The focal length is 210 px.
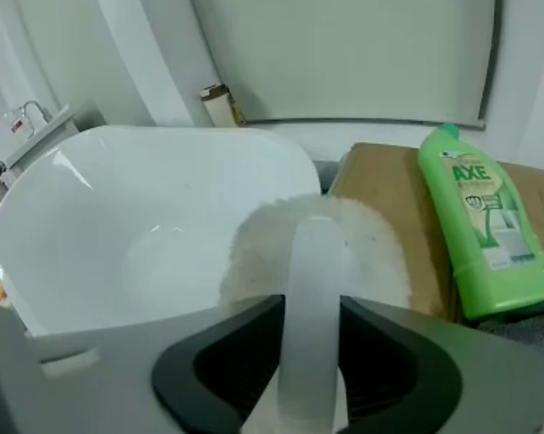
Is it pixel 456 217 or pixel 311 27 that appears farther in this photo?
pixel 311 27

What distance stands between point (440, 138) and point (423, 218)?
10.2 cm

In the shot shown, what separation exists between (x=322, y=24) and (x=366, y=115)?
0.275m

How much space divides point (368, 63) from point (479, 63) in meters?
0.275

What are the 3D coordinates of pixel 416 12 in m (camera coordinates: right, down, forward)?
(0.295, -0.443, 0.277)

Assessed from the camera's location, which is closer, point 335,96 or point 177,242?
point 335,96

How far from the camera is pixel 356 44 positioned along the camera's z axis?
0.401m

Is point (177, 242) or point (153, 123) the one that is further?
point (153, 123)

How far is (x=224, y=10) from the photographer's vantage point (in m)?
0.459

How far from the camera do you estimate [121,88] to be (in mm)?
883

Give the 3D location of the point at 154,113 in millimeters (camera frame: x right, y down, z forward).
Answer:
(-416, -346, 667)

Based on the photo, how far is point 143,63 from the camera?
1.699 feet

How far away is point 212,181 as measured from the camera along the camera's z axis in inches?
26.49

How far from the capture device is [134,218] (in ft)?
3.103

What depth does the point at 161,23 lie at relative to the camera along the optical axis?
433 millimetres

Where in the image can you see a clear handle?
(312, 296)

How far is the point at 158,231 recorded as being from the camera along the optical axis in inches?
36.77

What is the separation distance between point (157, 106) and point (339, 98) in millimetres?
583
